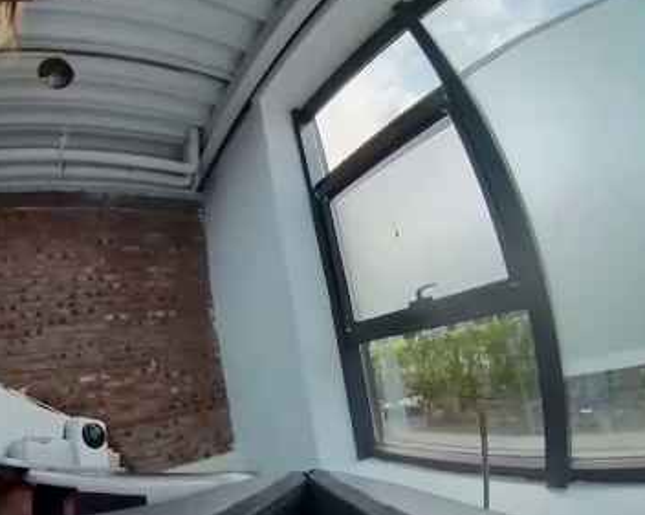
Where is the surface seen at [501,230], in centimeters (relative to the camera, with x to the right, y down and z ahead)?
(65.7, -12.8, 96.3)

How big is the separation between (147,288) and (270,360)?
1.229 m

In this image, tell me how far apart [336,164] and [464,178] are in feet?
2.660

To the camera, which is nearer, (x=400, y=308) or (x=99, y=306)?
(x=400, y=308)

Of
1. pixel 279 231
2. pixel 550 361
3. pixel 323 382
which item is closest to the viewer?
pixel 550 361

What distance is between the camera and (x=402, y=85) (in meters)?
1.388

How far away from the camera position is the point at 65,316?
1.497 metres

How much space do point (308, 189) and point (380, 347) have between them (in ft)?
3.392

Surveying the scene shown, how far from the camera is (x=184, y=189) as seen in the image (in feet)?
7.788

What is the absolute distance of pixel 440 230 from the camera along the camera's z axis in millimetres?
1173

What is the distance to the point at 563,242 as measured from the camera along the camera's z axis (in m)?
0.813

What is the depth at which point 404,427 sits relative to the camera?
119.8 cm

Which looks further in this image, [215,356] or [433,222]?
[215,356]

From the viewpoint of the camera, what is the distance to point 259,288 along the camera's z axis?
163.0 centimetres

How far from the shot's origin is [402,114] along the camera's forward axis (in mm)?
1339

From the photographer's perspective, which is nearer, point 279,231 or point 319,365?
point 319,365

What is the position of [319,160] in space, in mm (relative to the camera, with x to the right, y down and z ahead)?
(-16, -628, 1829)

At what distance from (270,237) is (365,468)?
4.401ft

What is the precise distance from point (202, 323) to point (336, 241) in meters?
1.337

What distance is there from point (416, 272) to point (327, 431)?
87.2cm

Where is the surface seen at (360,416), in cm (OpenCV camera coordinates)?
(20.8, 82.8, 129.3)

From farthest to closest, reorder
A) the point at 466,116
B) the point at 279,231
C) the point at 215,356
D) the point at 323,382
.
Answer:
the point at 215,356
the point at 279,231
the point at 323,382
the point at 466,116

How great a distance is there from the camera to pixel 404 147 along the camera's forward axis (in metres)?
1.363
